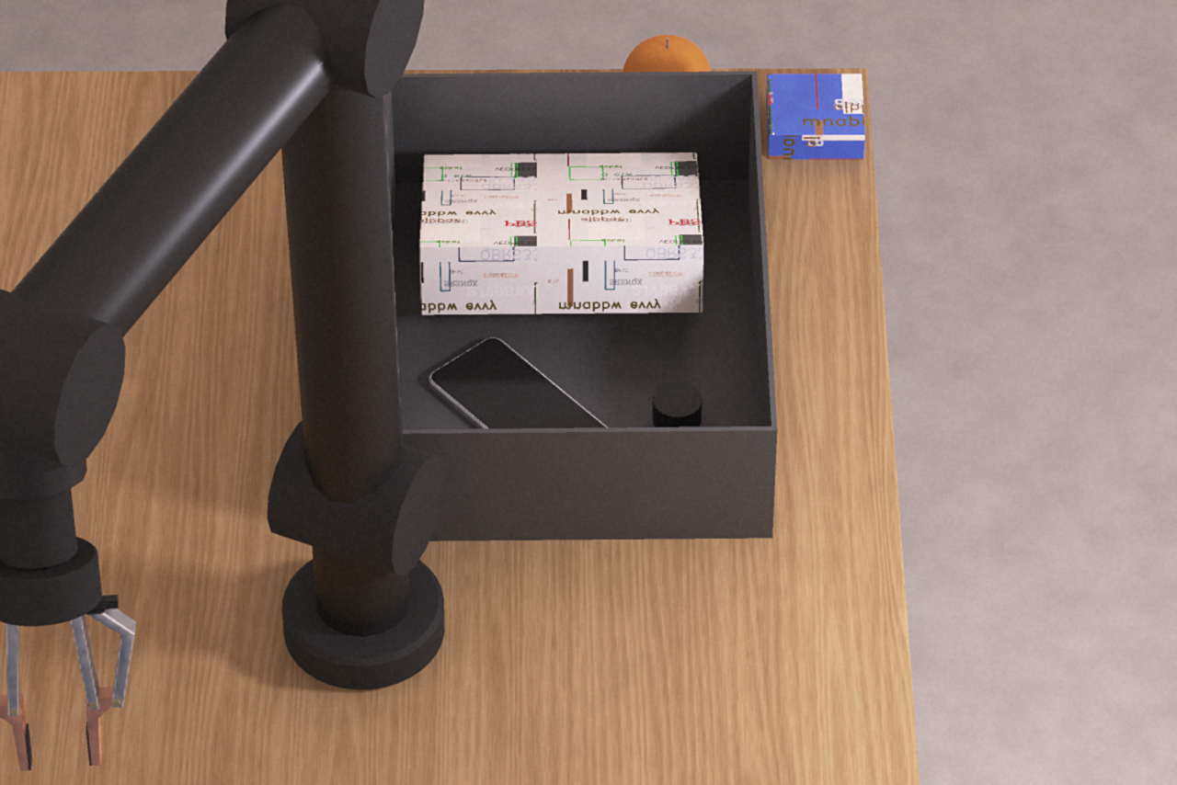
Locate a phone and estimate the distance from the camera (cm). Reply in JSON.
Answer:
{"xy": [506, 392], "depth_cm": 347.4}

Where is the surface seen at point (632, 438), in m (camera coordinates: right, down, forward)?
(0.033, 0.034, 3.299)

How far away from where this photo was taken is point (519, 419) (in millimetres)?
3453

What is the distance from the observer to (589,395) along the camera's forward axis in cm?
348.2

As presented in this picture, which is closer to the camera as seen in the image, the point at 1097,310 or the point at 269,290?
the point at 269,290

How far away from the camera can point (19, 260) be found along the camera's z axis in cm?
359.2

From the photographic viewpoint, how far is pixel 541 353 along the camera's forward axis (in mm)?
3515

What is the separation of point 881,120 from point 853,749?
1790 millimetres

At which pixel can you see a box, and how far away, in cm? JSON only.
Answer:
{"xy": [815, 117], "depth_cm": 366.8}

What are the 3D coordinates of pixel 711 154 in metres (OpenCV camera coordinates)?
(0.101, -0.195, 3.633)

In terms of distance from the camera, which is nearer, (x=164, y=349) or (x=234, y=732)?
(x=234, y=732)

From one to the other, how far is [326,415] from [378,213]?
192 mm

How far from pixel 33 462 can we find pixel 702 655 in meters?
0.748

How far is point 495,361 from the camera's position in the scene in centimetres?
349.7

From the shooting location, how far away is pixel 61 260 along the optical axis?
8.925ft

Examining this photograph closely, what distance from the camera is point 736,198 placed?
363.9 centimetres

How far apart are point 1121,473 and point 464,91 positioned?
3.999 feet

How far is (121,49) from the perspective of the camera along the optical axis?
16.449 ft

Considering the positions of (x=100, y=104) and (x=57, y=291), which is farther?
(x=100, y=104)
